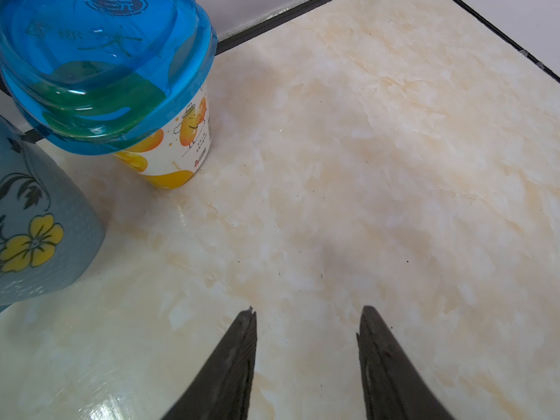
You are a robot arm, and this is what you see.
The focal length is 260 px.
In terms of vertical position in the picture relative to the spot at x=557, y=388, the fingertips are further up.
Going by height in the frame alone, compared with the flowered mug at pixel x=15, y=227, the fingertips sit lower.
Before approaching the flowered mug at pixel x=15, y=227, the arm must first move 11.2 cm to the left and 2.6 cm up.
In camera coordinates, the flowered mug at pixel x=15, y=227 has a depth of 10.1 cm.
